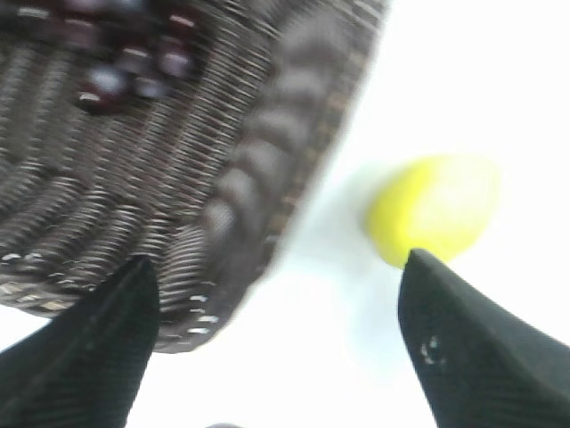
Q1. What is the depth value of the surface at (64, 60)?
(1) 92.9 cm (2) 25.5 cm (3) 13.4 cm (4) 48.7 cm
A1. (2)

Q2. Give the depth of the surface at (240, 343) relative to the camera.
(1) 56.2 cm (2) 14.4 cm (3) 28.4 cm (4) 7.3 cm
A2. (3)

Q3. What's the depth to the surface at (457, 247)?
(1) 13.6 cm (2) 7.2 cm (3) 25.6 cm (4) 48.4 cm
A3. (3)

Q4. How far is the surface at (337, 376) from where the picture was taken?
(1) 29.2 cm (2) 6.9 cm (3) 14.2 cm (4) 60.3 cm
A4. (1)

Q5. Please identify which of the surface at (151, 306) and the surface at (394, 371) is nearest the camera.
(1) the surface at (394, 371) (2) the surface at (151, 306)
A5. (2)

